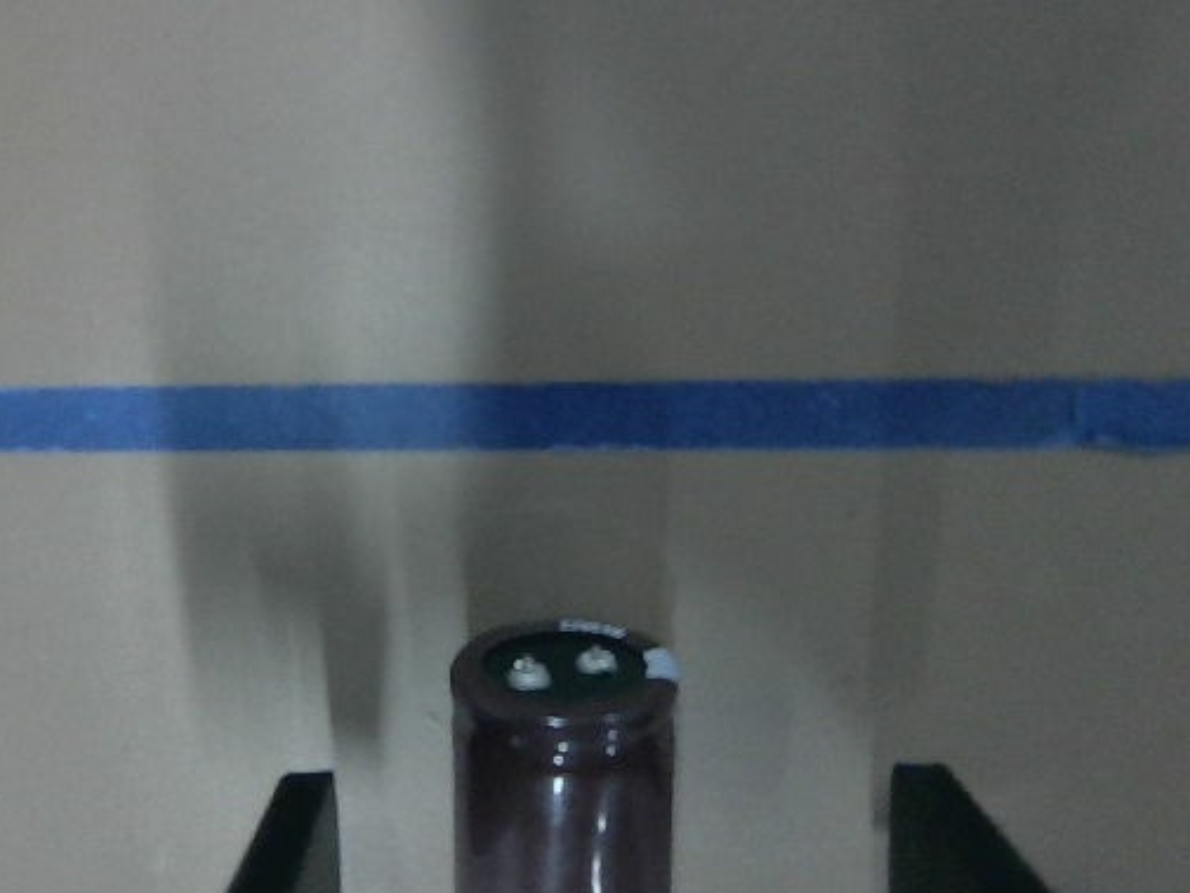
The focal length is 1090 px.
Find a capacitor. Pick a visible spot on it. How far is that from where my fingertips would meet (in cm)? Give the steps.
Where the fingertips would meet: pixel (606, 810), depth ≈ 16.0 cm
Capacitor: pixel (559, 703), depth ≈ 14.4 cm
Ahead = object depth − fingertip depth = 14.4 − 16.0 = -1.6 cm
Right of the fingertips ≈ -0.7 cm
Down from the fingertips ≈ -2.0 cm
Total distance = √(ahead² + right² + down²) = √((-1.6)² + (-0.7)² + (-2.0)²) = 2.7 cm
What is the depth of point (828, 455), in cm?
15.9
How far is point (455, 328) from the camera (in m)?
0.16
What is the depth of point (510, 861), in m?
0.15
